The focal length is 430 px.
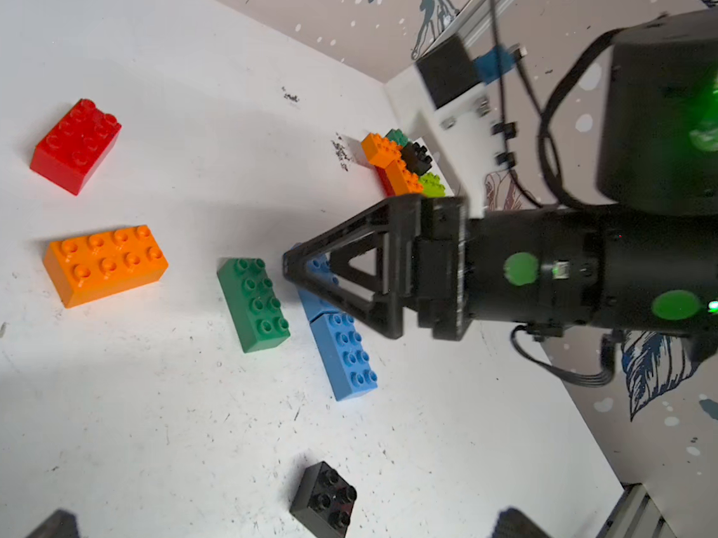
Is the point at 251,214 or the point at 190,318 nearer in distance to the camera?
the point at 190,318

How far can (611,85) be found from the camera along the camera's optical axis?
194mm

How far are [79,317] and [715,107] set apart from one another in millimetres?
294

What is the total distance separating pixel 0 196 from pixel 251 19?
46.2 cm

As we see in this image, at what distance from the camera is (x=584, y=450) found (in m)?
0.607

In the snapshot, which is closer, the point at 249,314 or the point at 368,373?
the point at 249,314

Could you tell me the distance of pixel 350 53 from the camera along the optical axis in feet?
2.531

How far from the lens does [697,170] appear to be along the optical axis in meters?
0.182

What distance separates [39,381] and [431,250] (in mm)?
209

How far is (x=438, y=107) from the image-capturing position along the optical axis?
10.11 inches

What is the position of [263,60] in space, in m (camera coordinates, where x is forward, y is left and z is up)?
(0.547, 0.126, 0.251)

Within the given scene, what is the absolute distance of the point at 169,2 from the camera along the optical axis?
46.1cm

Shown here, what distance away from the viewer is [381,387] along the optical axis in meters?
0.382

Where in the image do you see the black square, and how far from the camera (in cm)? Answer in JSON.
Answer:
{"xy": [322, 502], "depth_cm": 25.5}

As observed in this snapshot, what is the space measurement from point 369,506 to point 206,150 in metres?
0.308

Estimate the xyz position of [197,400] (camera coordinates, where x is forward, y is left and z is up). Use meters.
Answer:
(0.249, 0.101, -0.076)

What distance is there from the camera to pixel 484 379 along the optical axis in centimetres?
52.1

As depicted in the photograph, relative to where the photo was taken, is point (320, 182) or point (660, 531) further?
point (660, 531)
